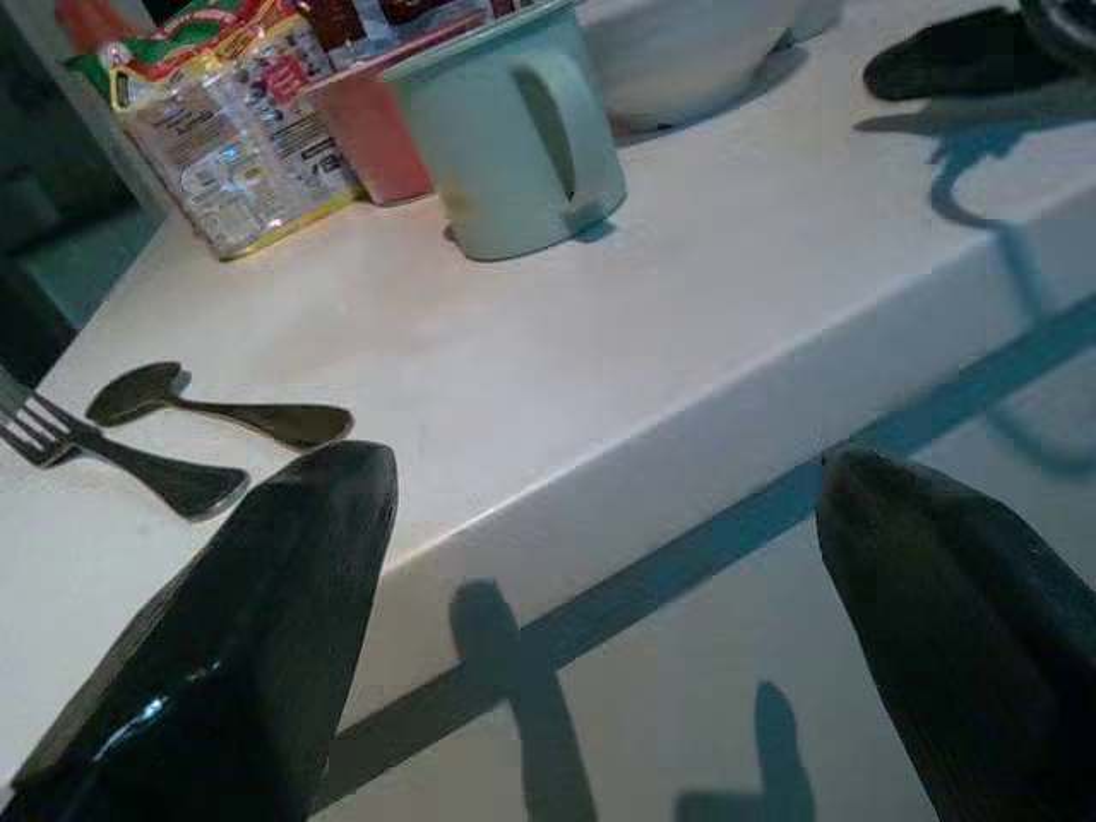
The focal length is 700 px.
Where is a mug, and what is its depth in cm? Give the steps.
Location: (504, 112)
Endpoints: (475, 31), (565, 239)
Apparent size = √((565 − 475)² + (239 − 31)²) = 227 px
Real size ≈ 8.2 cm
Distance from the camera = focal length × real size ÷ apparent size = 700 × 8.2 ÷ 227 = 25.3 cm
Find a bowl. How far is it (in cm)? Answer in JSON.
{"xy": [675, 60], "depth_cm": 32.1}
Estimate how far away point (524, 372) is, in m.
0.202
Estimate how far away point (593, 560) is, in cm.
16.7
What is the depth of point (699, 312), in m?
0.194
